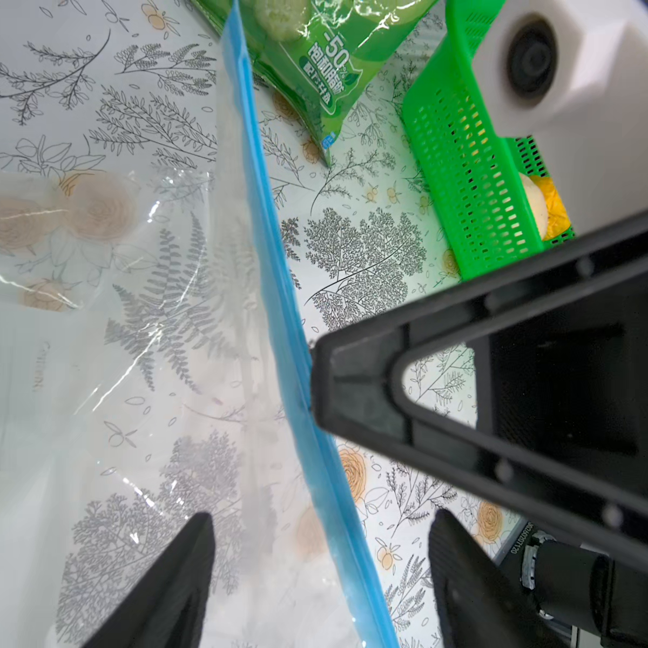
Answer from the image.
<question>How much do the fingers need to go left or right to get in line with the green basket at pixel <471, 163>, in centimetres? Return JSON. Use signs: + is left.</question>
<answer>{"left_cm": -14.0}</answer>
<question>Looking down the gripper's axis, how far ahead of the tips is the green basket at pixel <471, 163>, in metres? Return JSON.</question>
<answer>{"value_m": 0.295}</answer>
